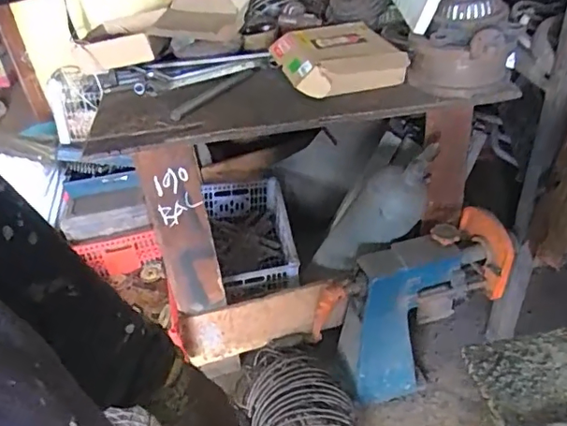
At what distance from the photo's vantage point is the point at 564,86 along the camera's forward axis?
3.391 ft

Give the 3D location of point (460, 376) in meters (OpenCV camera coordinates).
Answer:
(0.473, 0.437, 1.409)

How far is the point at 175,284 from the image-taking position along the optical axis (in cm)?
129.4

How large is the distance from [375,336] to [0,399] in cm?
120.3

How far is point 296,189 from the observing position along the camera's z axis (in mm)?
1936

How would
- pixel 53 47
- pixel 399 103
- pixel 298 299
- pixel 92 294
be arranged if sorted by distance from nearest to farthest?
1. pixel 92 294
2. pixel 399 103
3. pixel 298 299
4. pixel 53 47

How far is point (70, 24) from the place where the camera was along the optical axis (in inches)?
70.25

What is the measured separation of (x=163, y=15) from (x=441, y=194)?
90.5 centimetres

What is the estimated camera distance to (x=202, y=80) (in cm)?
134.2

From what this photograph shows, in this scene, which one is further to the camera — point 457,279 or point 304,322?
point 304,322

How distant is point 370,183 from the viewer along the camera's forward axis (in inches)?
48.20

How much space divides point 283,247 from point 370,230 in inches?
16.02

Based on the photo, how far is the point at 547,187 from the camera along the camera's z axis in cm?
106.7

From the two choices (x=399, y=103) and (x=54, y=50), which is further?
(x=54, y=50)

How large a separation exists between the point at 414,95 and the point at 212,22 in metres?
0.598

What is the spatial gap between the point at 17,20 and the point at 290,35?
1.094 meters

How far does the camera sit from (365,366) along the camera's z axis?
136.0 centimetres

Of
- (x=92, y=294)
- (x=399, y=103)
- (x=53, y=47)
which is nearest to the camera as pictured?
(x=92, y=294)

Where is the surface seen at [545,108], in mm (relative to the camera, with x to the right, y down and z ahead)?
(564, -226, 1140)

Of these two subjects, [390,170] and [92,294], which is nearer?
[92,294]

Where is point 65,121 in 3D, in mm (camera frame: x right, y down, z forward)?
(-655, -275, 1583)

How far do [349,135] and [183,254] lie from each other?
69.1 cm

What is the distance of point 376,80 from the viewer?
1.117m
